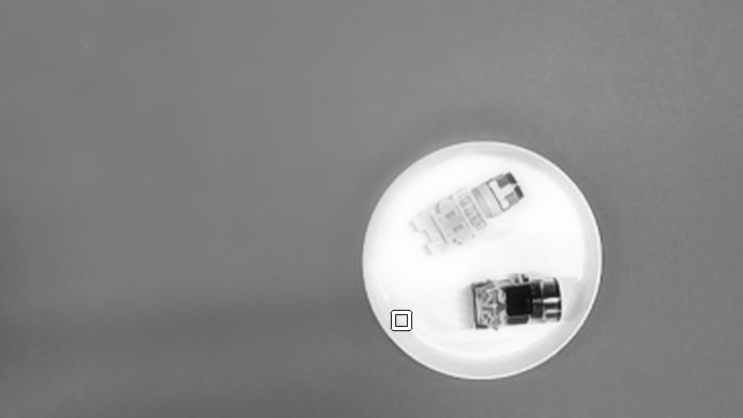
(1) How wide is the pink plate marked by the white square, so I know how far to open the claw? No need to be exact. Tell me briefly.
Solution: Around 19 cm across.
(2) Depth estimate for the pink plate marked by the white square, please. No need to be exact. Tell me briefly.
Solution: Depth: 62 cm.
